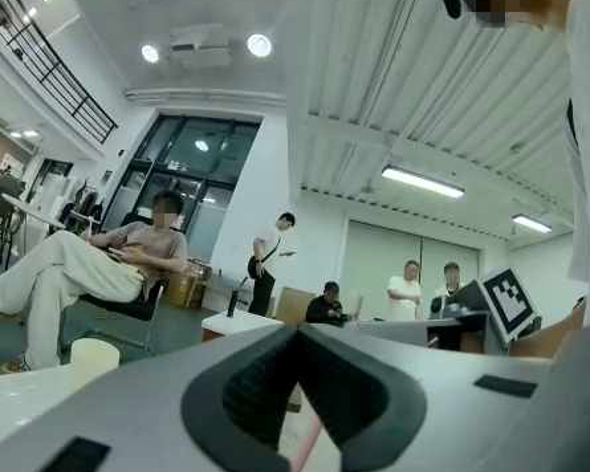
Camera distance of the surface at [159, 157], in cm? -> Roughly 440cm from the viewpoint.
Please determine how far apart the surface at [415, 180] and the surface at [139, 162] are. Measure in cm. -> roughly 614cm
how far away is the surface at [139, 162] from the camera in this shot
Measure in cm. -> That's 431cm.
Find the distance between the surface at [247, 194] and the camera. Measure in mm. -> 3851mm from the camera.
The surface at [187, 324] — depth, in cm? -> The depth is 214cm.
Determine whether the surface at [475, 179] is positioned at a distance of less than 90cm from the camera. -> no
